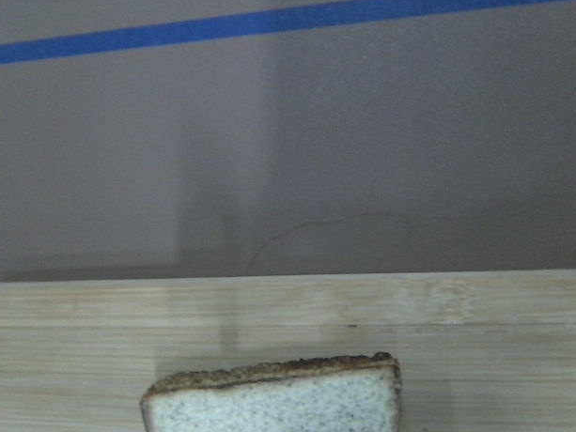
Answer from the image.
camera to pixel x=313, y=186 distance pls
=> 0.200 meters
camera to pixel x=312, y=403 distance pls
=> 0.174 meters
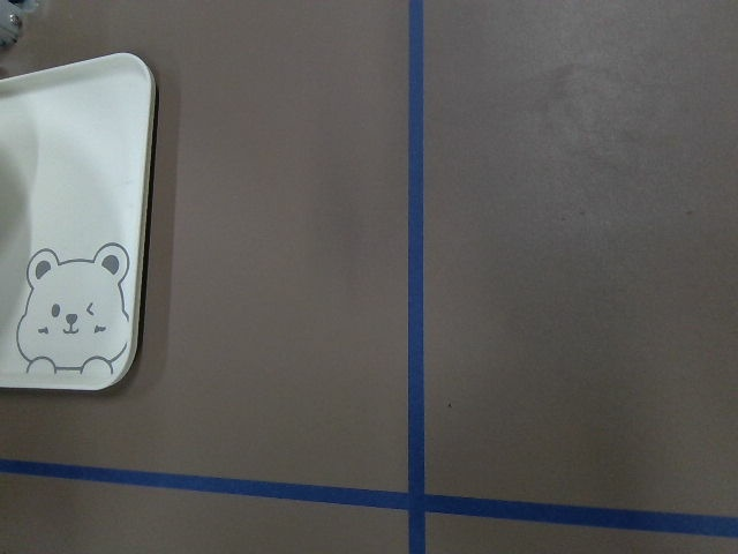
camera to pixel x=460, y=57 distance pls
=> 0.356 meters
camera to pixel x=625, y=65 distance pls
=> 0.322 meters
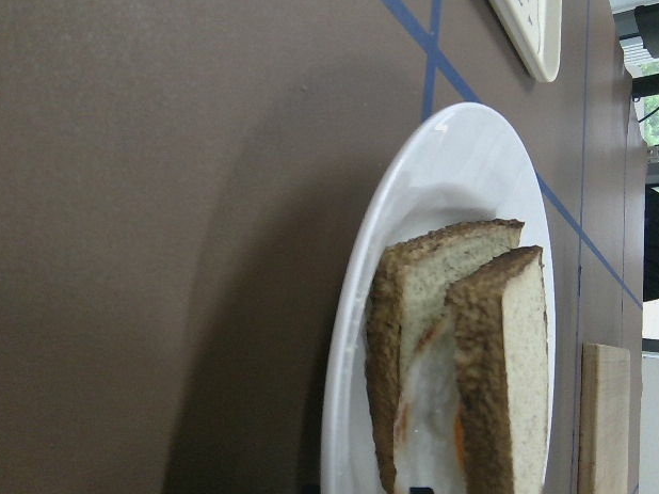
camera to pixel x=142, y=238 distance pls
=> 0.114 meters
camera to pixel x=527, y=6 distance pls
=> 0.368 meters
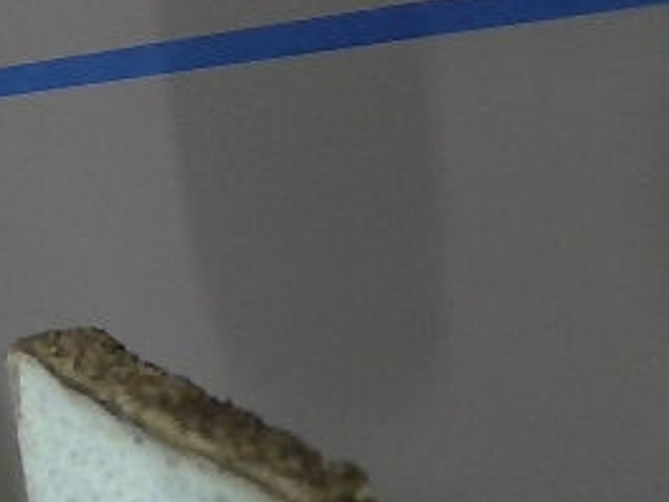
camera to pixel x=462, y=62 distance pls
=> 0.326 meters
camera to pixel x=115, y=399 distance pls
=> 0.178 meters
